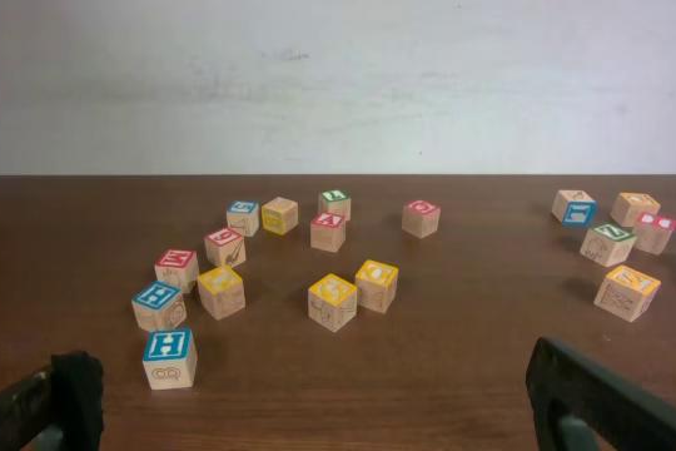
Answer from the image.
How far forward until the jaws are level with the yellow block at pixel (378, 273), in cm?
23.1 centimetres
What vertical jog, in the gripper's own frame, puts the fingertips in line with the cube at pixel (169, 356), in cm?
Down: 12.9 centimetres
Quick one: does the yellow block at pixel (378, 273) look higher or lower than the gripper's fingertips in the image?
Higher
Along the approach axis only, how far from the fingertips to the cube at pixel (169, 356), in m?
0.138 metres
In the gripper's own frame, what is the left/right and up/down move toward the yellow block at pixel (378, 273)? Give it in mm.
Right: 66 millimetres; down: 122 millimetres
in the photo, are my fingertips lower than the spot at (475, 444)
No
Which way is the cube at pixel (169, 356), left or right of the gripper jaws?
Left
